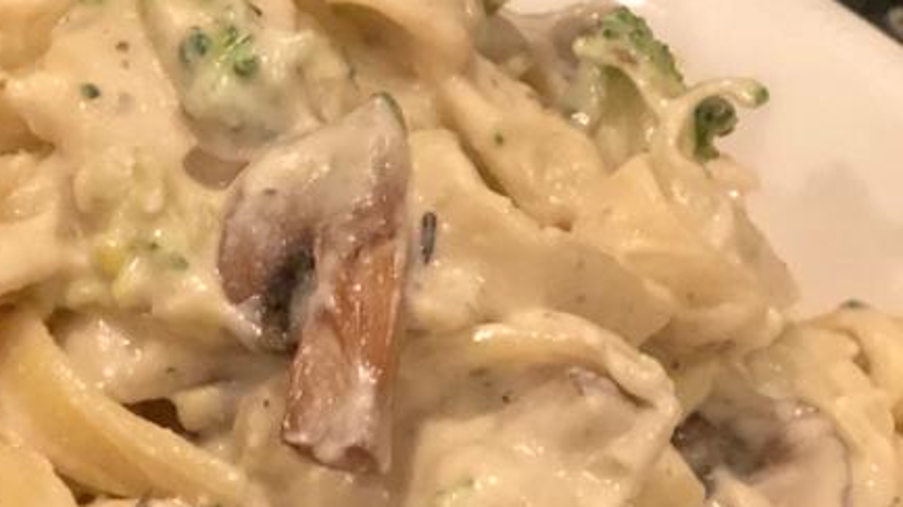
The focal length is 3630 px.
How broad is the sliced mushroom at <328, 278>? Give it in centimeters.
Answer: Roughly 2.0cm.
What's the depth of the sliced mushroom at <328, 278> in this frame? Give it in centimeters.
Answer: It's about 40.0cm away.
